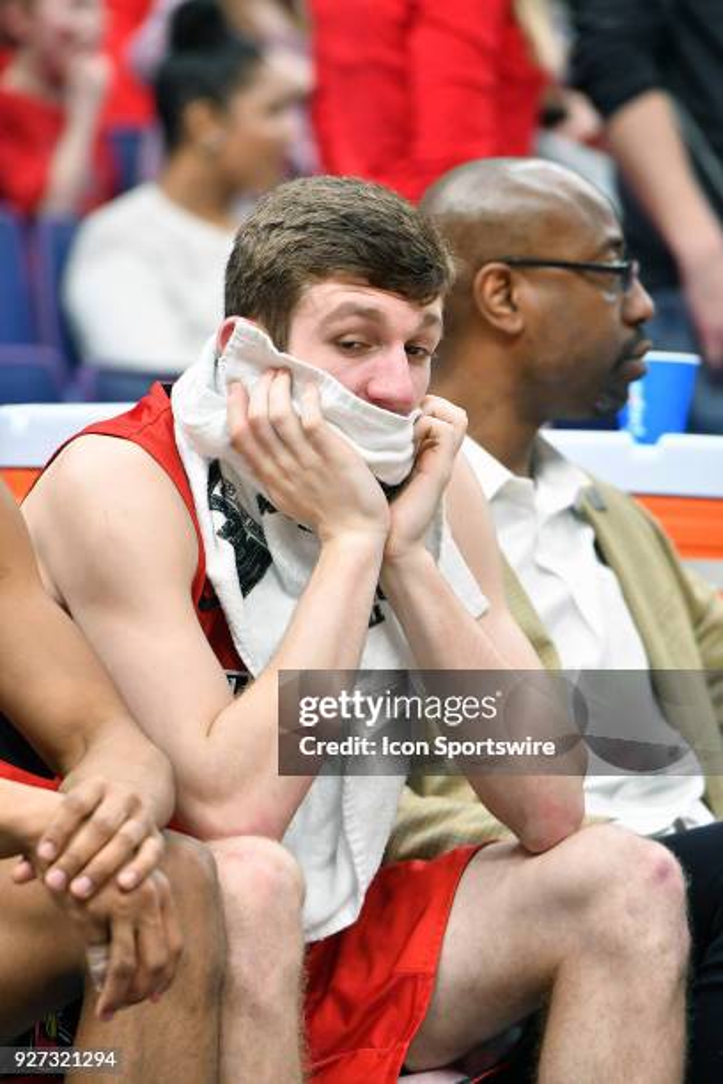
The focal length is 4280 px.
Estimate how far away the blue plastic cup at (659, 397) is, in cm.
787.5
